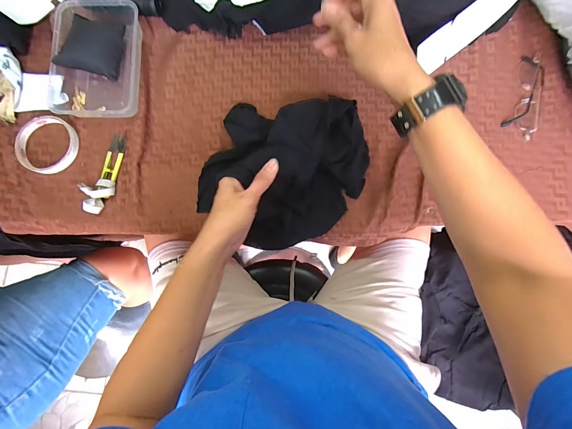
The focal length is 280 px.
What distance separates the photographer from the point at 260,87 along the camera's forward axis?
46.2 cm

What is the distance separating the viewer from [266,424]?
23.2 cm

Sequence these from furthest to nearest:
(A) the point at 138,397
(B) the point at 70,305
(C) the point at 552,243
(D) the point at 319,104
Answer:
(B) the point at 70,305 → (D) the point at 319,104 → (A) the point at 138,397 → (C) the point at 552,243

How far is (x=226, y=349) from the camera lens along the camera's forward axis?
1.239 ft

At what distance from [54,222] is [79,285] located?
0.656 ft

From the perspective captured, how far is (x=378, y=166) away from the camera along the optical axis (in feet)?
1.45

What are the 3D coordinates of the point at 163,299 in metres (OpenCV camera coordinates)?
(-0.140, 0.097, 0.324)

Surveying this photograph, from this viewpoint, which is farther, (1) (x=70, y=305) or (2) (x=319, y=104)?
(1) (x=70, y=305)

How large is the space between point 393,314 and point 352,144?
30.1cm

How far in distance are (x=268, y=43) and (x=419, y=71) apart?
296 millimetres

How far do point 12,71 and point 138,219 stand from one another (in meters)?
0.29

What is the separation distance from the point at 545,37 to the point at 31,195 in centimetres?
83.8

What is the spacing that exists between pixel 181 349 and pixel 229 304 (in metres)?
0.17

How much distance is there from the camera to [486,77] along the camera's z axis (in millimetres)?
458

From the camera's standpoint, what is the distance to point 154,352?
12.35 inches

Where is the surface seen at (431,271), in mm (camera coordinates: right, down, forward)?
(276, 109, 540)

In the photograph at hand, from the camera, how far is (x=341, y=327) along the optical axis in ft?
1.39

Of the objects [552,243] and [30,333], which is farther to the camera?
[30,333]

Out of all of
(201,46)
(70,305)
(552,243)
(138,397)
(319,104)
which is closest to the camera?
(552,243)

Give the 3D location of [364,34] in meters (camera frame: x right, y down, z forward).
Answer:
(0.078, -0.178, 0.282)

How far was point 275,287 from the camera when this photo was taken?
0.63 m

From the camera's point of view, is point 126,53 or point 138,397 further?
point 126,53

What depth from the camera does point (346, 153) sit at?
1.372 feet
